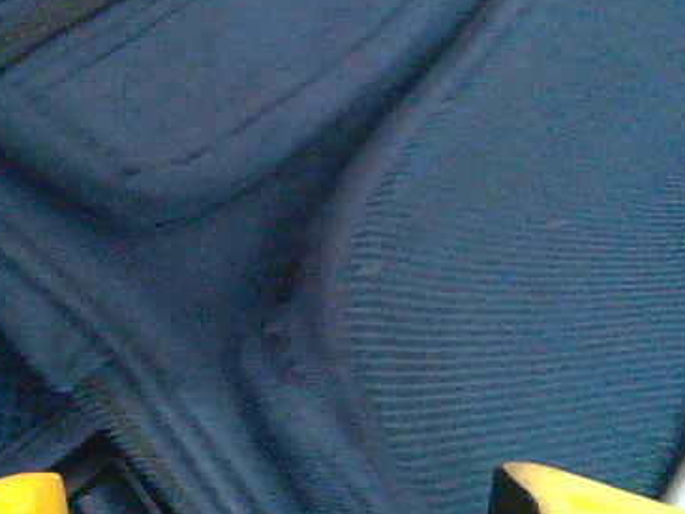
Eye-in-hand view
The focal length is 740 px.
Question: What's the range from the camera to point (59, 441), in inches? A rough figure will do.
Answer: That's 6 in.

Question: What's the range from the camera to point (192, 38), in inches? A rough figure will do.
Answer: That's 6 in.

Question: What's the range from the camera to point (4, 64), in inches? A rough figure will do.
Answer: That's 5 in.

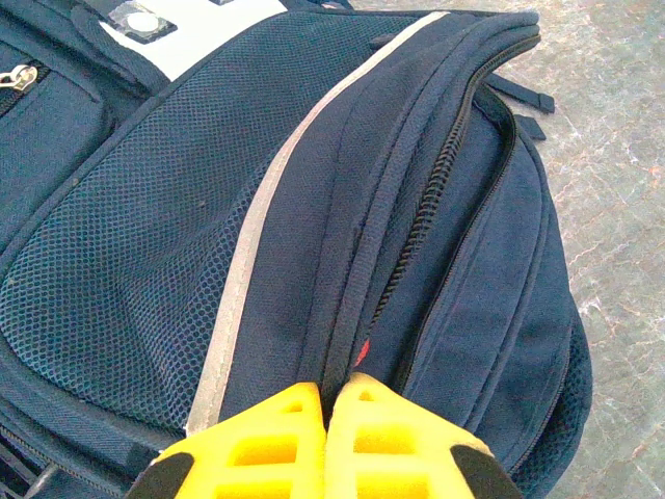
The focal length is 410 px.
Question: What's the range from the camera to point (111, 229), in inches? A rough figure will do.
Answer: That's 6 in.

Question: What's the range from the camera to point (390, 400), in inches? A rough figure will do.
Answer: That's 3 in.

Question: What's the range from the camera to point (508, 409), in inches? A rough figure will do.
Answer: That's 8 in.

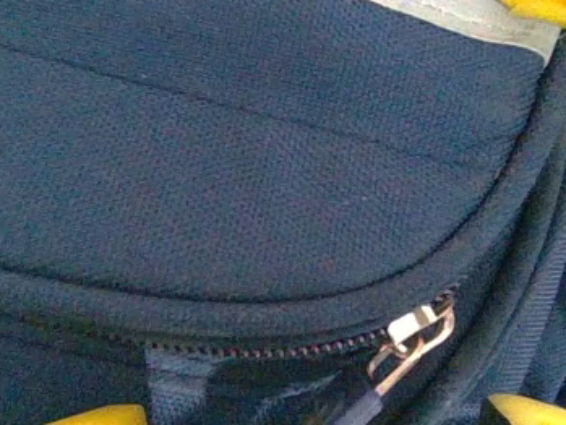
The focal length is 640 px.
Question: What's the range from the camera to point (98, 75), in inches? A rough figure will do.
Answer: That's 4 in.

Question: What's the range from the camera to point (122, 317), in inches? A rough figure will do.
Answer: That's 4 in.

Question: What's the range from the camera to point (52, 276), in inches? A rough figure will do.
Answer: That's 4 in.

